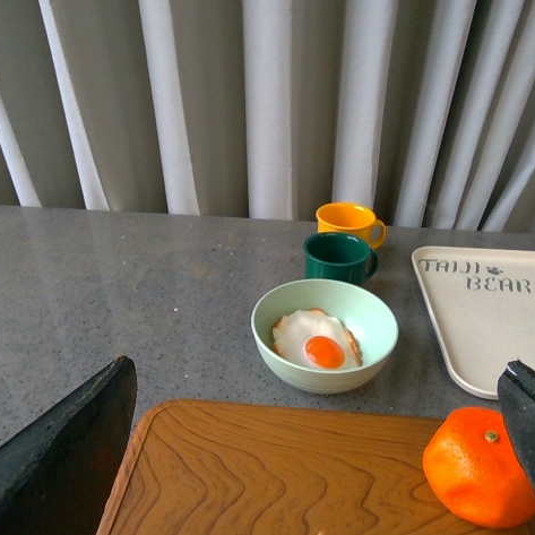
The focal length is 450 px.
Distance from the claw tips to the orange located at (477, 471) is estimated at 8.8 inches.
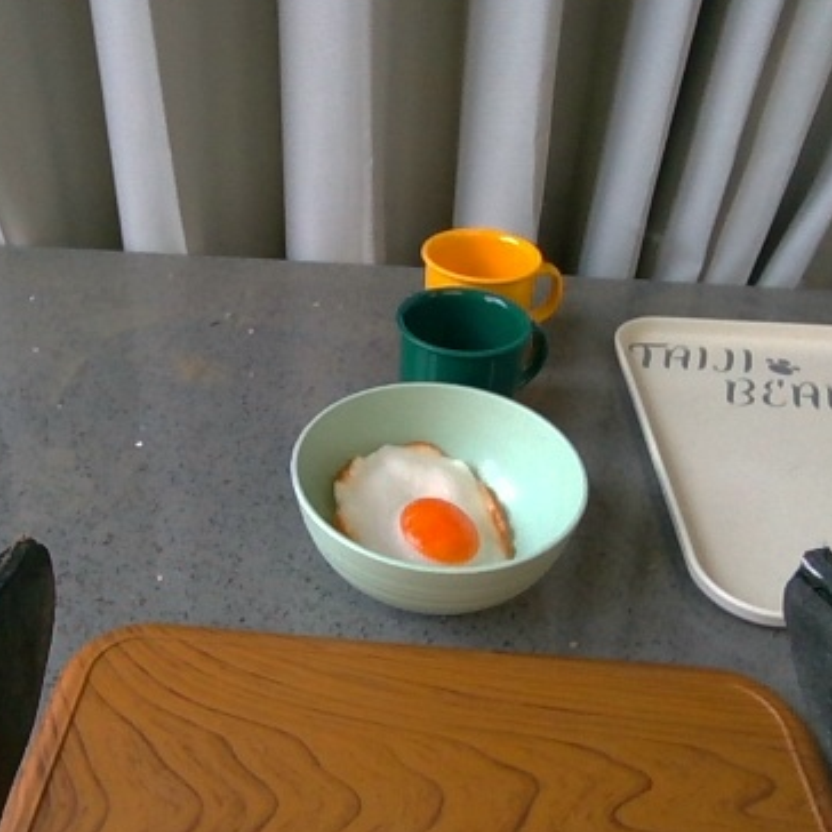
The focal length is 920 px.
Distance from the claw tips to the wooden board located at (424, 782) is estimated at 9.7 inches.
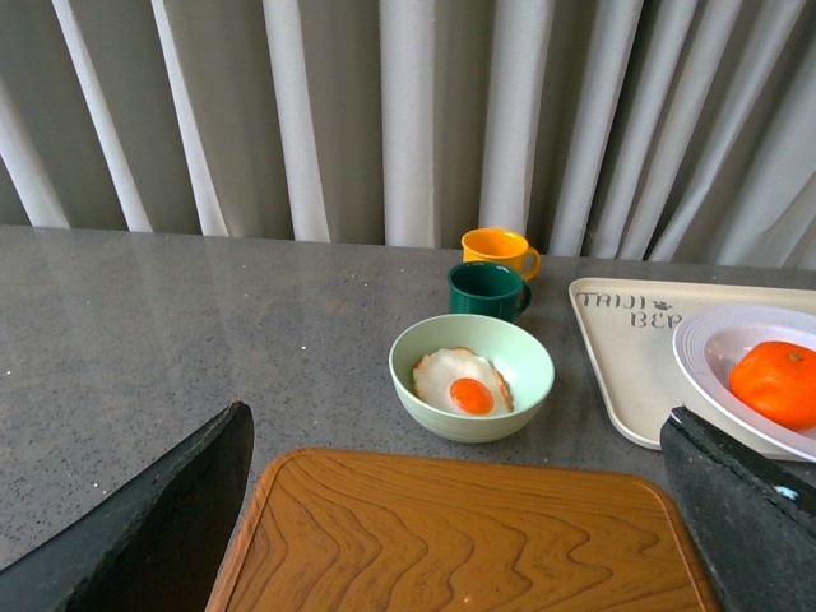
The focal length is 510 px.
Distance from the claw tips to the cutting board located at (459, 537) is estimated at 9.8 inches.
